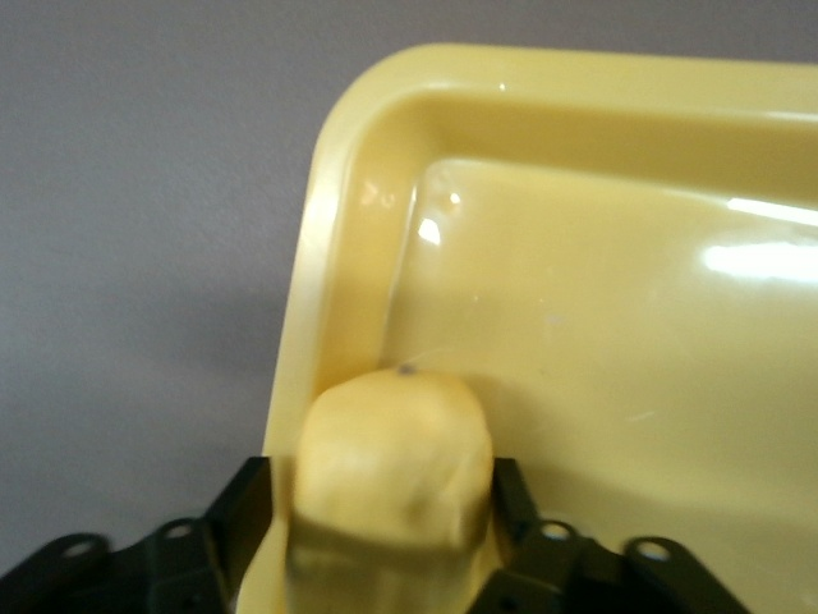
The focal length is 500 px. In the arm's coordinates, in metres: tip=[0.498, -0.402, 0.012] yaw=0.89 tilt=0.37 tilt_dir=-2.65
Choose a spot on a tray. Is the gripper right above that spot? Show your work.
Tray: at (575, 230)
Going straight down, the gripper lands at: (381, 499)
Gap right in the picture ~ 0.063 m
Gap up in the picture ~ 0.087 m
Picture right, in the arm's axes = (cos(yaw), sin(yaw)) = (cos(0.89), sin(0.89)) = (0.629, 0.777)
Picture up, in the arm's axes = (-sin(yaw), cos(yaw)) = (-0.777, 0.629)
Move = gap right * picture right + gap up * picture up = 0.063 * (0.629, 0.777) + 0.087 * (-0.777, 0.629) = (-0.028, 0.104) m
Goal = tip + move = (0.498, -0.402) + (-0.028, 0.104) = (0.470, -0.298) m
Length of the move = sqrt((-0.028)**2 + 0.104**2) = 0.108 m
Lined up (within 0.02 m)? 0.108 >= 0.02, so no
